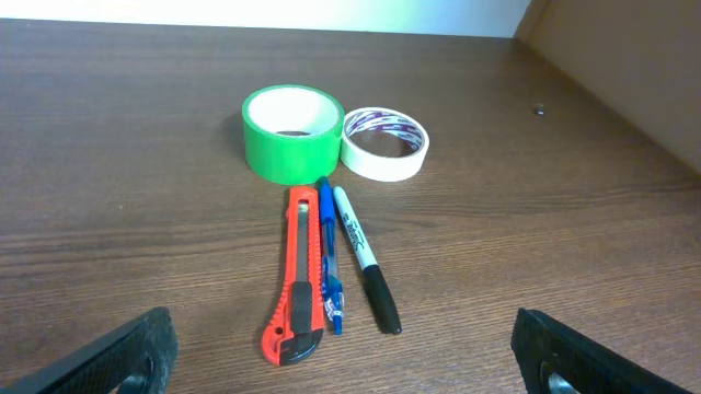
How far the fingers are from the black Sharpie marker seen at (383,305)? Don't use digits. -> fifteen centimetres
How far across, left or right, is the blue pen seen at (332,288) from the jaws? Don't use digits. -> one centimetre left
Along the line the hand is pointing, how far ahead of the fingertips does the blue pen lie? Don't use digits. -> twelve centimetres
